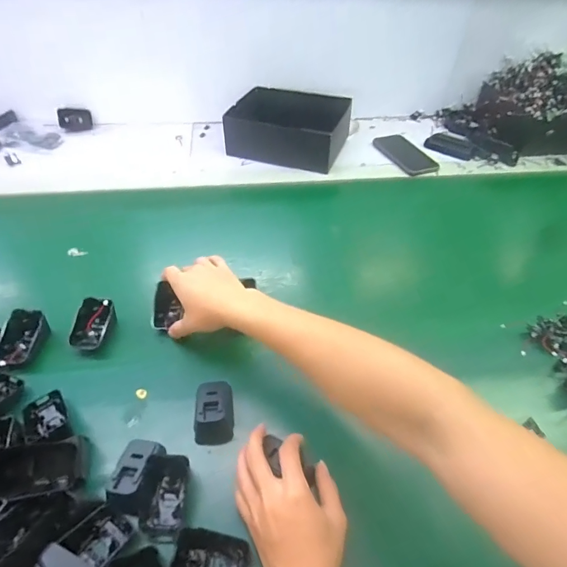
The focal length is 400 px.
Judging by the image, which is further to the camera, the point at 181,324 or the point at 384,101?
the point at 384,101

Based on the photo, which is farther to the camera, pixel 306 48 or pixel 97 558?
pixel 306 48

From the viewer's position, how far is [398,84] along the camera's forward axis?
1.004 m

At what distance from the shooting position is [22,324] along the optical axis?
1.724 ft

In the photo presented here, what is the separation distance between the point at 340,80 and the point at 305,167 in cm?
40.0

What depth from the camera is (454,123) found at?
38.73 inches

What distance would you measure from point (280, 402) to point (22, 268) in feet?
1.763

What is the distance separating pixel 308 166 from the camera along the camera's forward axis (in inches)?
32.24

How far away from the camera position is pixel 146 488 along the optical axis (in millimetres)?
406

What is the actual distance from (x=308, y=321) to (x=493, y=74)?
89.1cm

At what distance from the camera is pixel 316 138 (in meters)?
0.775

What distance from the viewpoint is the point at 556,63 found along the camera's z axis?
2.844 feet

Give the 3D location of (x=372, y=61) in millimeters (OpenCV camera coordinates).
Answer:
(224, -558, 1007)

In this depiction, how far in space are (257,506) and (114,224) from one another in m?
0.625

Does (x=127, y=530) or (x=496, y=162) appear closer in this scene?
(x=127, y=530)

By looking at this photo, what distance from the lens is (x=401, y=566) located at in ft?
1.283

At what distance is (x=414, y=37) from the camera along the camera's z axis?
36.84 inches

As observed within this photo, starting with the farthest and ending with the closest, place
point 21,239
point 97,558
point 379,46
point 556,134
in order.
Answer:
point 379,46
point 556,134
point 21,239
point 97,558

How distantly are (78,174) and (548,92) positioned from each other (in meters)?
0.988

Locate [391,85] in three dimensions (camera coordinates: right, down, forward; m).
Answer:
(0.272, -0.499, 1.013)

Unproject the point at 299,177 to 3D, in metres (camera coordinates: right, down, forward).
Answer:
(0.034, -0.221, 0.839)

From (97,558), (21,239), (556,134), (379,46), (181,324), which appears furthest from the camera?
(379,46)

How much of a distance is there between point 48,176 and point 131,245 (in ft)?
0.680
